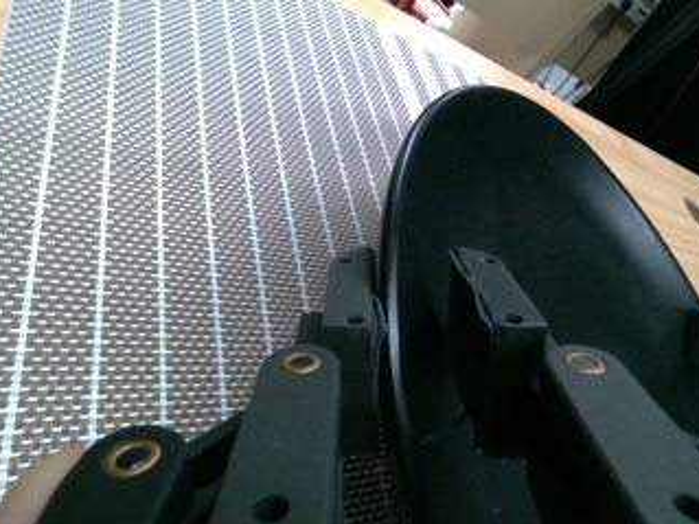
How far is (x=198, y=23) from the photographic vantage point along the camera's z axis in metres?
0.175

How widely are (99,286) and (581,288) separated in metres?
0.174

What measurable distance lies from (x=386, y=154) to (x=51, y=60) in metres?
0.116

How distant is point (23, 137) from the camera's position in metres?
0.115

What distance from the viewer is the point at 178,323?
0.111 m

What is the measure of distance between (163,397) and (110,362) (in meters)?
0.013

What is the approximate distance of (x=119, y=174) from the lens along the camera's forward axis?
12.4 cm

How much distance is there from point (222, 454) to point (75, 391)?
0.146 ft

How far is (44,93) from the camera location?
125 millimetres

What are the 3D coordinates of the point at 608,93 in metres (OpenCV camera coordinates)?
(0.793, -0.517, 1.417)

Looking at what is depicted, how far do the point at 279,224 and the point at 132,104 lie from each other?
0.054 metres

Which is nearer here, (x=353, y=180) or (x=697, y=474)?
(x=697, y=474)

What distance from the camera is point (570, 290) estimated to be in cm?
18.9

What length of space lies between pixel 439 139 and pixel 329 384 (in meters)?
0.117

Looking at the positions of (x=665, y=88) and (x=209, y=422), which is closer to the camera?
(x=209, y=422)

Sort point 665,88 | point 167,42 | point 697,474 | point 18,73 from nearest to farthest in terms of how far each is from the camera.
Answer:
point 697,474, point 18,73, point 167,42, point 665,88

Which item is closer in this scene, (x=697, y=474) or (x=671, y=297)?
(x=697, y=474)

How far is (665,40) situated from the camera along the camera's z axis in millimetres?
1289

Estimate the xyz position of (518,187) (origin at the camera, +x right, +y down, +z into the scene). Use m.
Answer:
(0.068, -0.030, 0.187)

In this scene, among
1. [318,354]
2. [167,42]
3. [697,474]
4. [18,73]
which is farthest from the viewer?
[167,42]

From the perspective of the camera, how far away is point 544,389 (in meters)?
0.068

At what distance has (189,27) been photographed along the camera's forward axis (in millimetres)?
171

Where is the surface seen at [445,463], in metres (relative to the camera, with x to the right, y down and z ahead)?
(0.019, 0.039, 0.091)
